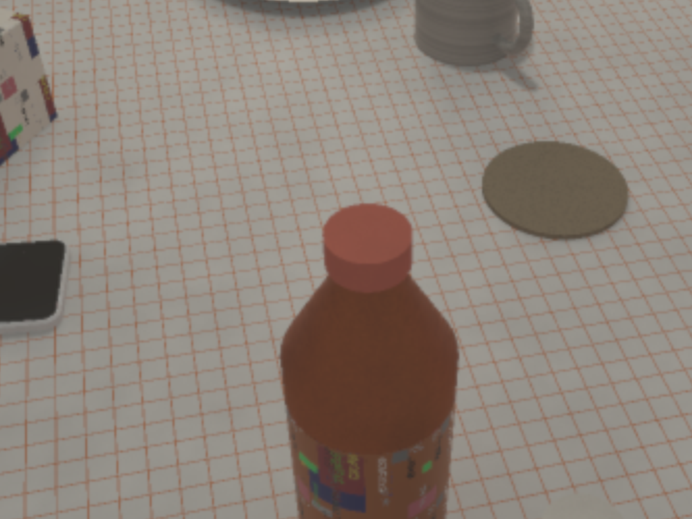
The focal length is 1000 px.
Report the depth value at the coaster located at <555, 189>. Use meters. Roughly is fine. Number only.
0.65
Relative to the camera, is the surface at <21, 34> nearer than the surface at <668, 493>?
No.
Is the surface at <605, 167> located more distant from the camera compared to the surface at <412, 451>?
Yes.
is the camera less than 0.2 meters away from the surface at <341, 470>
No.
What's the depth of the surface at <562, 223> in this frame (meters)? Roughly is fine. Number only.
0.62
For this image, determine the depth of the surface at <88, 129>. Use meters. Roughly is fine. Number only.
0.71
